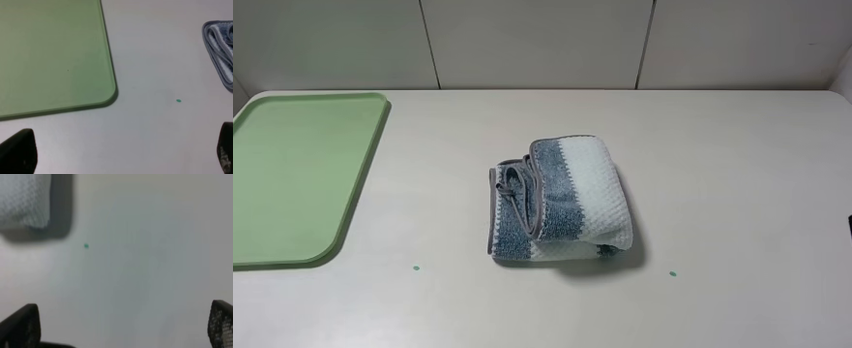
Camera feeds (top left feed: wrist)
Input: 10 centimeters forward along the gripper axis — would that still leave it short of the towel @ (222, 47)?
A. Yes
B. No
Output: A.
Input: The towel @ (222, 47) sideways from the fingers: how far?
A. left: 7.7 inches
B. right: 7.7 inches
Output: B.
